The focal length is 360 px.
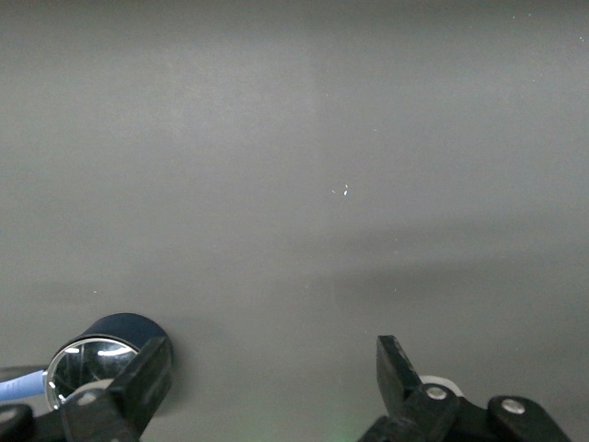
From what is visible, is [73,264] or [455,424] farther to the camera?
[73,264]

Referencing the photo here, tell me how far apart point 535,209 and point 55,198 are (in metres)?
0.764

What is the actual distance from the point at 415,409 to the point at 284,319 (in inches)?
20.51

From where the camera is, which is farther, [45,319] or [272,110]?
[45,319]

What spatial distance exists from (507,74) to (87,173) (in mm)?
654

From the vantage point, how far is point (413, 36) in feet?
1.675

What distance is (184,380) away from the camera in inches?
24.80

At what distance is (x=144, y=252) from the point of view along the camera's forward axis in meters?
0.580

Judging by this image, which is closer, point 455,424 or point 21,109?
point 455,424

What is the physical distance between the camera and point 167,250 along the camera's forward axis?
1.901 ft

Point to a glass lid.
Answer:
(101, 343)

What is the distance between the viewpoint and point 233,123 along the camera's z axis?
53.7 cm

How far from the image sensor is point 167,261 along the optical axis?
0.583 m

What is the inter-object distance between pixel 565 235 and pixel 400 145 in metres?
0.313

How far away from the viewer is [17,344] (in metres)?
0.613

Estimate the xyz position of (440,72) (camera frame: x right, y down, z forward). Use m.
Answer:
(0.210, -0.224, 0.521)

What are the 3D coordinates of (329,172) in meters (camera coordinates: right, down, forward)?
(0.050, -0.081, 0.553)

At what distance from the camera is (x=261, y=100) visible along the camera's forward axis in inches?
20.86
